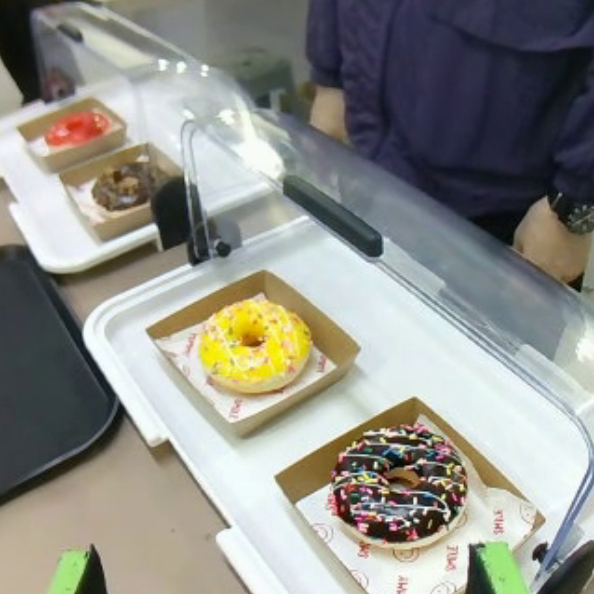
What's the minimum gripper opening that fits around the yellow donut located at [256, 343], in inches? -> about 3.6 in
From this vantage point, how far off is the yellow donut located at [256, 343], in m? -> about 0.568 m
